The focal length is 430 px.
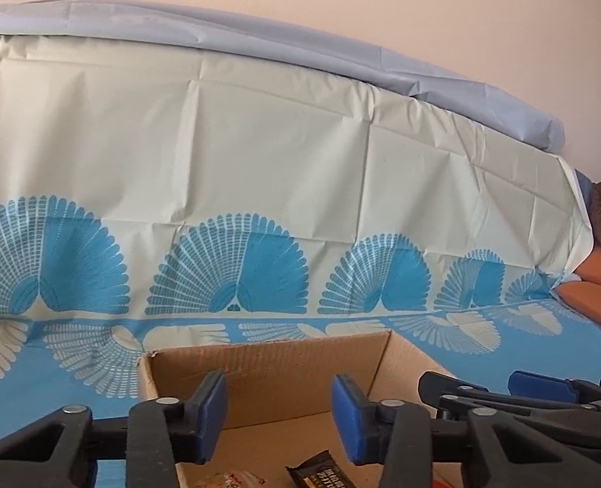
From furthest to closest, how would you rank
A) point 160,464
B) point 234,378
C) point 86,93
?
point 86,93
point 234,378
point 160,464

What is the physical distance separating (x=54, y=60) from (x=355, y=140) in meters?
0.515

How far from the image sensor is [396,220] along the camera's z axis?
810 mm

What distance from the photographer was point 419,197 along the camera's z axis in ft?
2.742

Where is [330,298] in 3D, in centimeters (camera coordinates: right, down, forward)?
(5.3, 9.6, 75.3)

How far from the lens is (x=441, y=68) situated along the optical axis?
3.166ft

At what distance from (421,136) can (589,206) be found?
921 millimetres

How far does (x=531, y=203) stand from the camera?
1068mm

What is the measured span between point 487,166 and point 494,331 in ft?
1.276

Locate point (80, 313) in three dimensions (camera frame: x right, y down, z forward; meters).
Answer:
(-0.303, 0.091, 0.522)

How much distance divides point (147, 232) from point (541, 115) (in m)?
1.145

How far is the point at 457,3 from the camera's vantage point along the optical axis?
971 millimetres

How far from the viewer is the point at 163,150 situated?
57.5cm

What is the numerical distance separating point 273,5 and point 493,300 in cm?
87.1

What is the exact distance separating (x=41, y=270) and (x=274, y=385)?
342 millimetres

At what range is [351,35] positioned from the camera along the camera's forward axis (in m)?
0.853

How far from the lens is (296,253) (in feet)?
2.316

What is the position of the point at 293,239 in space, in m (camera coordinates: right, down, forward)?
(-0.012, -0.008, 0.699)

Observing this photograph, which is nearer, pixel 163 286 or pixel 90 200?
pixel 90 200

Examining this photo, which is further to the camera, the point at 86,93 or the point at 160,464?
the point at 86,93

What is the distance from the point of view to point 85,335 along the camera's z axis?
518 millimetres

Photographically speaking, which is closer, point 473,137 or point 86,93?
point 86,93

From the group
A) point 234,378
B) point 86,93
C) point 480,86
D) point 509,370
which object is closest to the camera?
point 234,378
